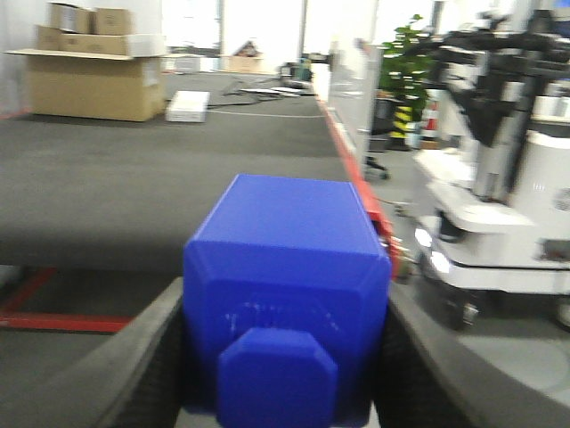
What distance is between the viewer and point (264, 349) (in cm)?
8.8

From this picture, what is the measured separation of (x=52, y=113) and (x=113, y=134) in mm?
412

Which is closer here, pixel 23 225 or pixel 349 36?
pixel 23 225

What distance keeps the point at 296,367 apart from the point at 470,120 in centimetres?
185.3

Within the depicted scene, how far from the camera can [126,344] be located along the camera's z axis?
8.6 cm

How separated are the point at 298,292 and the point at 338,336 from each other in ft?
0.04

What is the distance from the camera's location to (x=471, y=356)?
0.09 meters

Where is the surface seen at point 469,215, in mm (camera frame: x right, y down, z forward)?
(729, 63, 1759)

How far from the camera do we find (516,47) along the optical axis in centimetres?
145.2

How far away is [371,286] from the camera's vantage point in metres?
0.09

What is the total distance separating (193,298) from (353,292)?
34mm

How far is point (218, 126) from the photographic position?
1.76 meters

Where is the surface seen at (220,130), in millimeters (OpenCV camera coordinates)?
(-251, -263, 1674)

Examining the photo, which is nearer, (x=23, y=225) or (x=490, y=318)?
(x=23, y=225)

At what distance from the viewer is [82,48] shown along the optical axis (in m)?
1.67

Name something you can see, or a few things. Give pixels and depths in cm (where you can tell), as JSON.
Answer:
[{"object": "leafy plant", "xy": [405, 67]}, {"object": "conveyor", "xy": [134, 197], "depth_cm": 97.7}, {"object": "large cardboard box", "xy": [90, 85], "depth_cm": 167.4}, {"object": "flat white box", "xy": [188, 106], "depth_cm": 186.3}, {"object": "blue block", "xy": [285, 242], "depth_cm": 9.7}]

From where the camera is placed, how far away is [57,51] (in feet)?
5.19

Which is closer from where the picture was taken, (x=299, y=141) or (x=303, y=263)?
(x=303, y=263)
